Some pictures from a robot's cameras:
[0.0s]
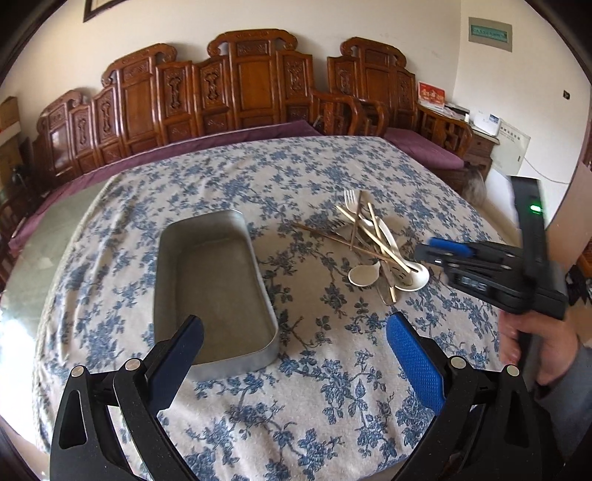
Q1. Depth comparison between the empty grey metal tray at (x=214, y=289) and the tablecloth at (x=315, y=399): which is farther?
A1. The empty grey metal tray is further away.

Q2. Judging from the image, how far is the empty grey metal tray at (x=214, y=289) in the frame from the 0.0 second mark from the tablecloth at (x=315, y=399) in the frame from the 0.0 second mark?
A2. Close to 18.2 cm.

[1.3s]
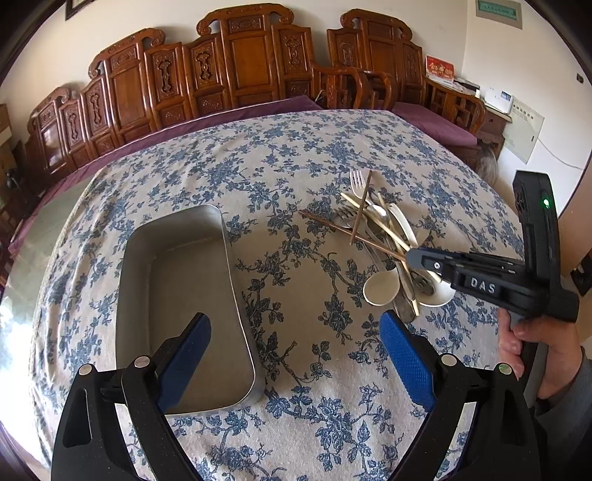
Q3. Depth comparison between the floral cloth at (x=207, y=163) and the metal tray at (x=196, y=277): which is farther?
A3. The floral cloth is the farther one.

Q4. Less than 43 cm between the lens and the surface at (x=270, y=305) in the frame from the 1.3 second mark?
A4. yes

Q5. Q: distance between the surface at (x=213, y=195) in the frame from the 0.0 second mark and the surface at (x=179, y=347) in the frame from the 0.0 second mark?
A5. approx 40.3 cm

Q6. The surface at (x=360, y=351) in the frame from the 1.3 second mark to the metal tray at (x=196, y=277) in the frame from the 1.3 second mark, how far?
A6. About 19.3 cm.

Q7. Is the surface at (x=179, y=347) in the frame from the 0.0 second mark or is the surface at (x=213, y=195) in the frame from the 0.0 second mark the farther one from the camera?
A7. The surface at (x=213, y=195) in the frame from the 0.0 second mark sits farther back.

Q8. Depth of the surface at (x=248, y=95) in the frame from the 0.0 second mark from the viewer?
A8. The depth is 105.8 cm.

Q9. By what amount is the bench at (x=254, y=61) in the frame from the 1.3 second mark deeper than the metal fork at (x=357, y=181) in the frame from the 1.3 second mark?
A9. I'd say 53.3 cm.

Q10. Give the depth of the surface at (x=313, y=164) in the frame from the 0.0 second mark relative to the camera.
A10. Somewhere near 54.2 cm.

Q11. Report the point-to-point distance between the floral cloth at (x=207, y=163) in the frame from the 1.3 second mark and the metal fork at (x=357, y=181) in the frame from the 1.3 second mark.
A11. Roughly 29.2 cm in a straight line.

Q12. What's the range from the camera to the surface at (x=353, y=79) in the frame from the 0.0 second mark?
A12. Roughly 111.7 cm from the viewpoint.

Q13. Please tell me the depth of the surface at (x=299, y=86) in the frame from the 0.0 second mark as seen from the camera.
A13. The surface at (x=299, y=86) in the frame from the 0.0 second mark sits about 109.2 cm away.

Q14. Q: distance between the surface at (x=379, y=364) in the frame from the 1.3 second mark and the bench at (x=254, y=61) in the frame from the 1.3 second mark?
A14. Approximately 135.0 cm.

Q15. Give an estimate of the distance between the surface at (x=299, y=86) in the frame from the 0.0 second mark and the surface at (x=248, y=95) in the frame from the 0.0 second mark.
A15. Roughly 30.5 cm in a straight line.

